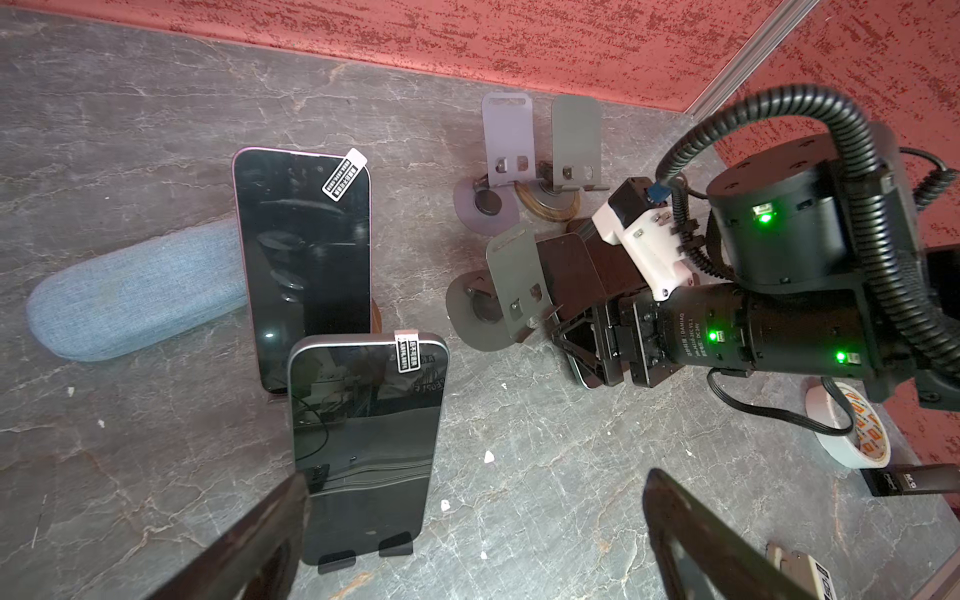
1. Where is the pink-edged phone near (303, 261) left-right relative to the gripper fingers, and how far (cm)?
10.3 cm to the left
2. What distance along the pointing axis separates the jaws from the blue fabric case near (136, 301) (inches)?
5.6 in
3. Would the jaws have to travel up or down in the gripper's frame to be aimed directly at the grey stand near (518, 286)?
Down
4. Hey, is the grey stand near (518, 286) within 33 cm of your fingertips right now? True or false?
True
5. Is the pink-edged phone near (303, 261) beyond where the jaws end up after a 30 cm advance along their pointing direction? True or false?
False
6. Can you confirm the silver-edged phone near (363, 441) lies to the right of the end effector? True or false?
False
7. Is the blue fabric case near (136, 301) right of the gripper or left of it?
Left
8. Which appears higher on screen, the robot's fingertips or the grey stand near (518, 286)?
The grey stand near (518, 286)
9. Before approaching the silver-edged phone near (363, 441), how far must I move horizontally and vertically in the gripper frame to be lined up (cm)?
5.5 cm to the left and 5.0 cm down
